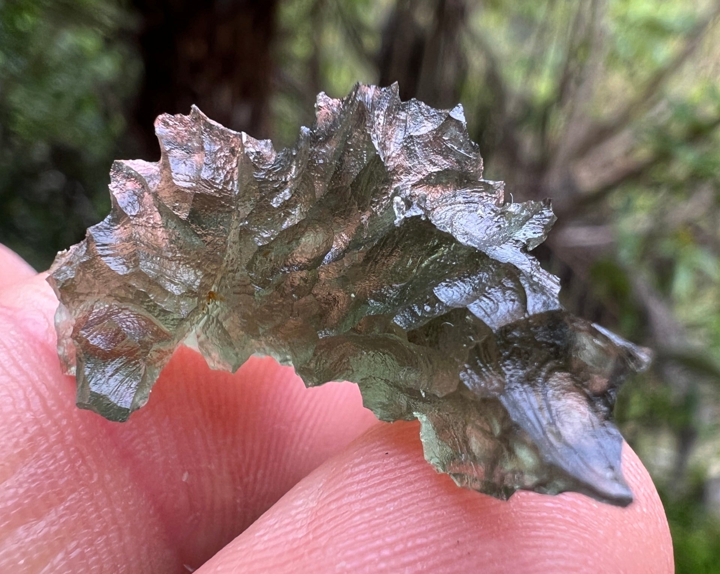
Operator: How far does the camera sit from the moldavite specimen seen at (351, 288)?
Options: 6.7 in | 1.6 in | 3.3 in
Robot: 1.6 in
